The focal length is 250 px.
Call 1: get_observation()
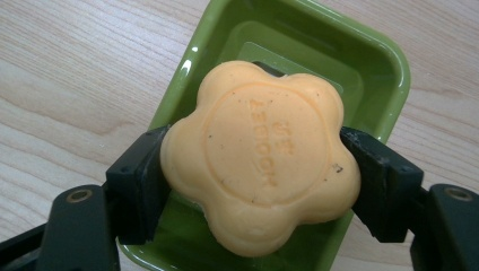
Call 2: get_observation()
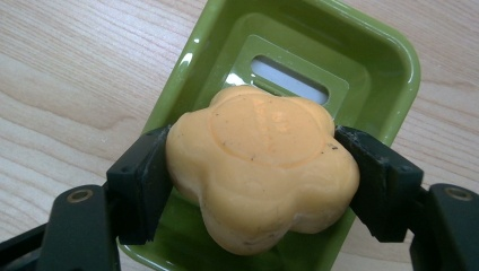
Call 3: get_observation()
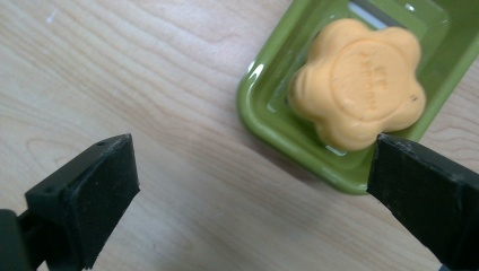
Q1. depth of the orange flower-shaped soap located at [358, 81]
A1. 112 millimeters.

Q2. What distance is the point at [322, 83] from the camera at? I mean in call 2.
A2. 121 millimeters.

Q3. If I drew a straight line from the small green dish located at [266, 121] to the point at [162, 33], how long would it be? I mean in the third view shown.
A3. 90 millimeters.

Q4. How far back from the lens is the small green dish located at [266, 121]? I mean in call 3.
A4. 123 millimeters.

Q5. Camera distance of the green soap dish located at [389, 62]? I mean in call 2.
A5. 104 millimeters.

